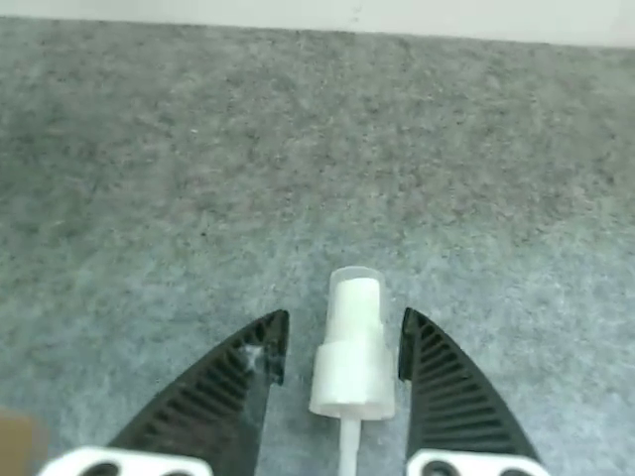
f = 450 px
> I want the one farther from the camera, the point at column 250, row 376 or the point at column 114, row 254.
point at column 114, row 254
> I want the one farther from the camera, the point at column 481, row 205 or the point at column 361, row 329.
point at column 481, row 205
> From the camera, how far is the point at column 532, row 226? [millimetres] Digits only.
168
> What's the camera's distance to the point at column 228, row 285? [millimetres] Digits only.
148
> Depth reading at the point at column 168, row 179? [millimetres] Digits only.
164
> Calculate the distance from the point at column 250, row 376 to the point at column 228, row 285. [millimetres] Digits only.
52
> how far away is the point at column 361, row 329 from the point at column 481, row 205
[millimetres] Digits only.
74
